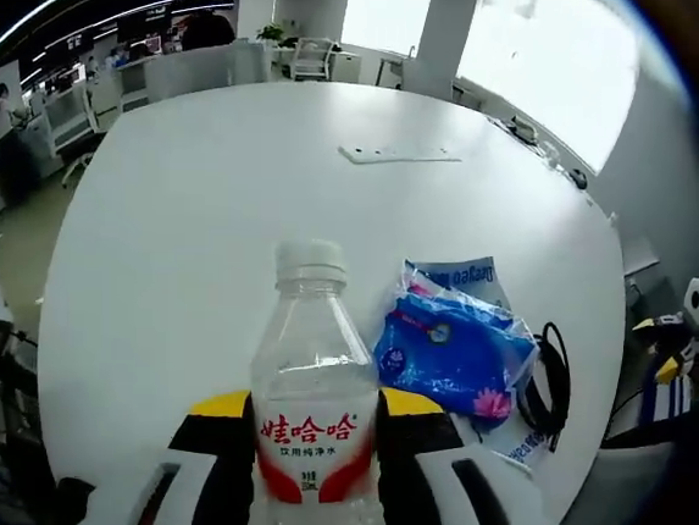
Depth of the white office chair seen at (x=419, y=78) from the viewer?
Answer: 105.8 cm
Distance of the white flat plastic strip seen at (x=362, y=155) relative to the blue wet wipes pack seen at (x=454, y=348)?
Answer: 31.9 cm
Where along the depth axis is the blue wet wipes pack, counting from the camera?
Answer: 16.4 cm
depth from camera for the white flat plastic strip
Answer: 36.7 cm
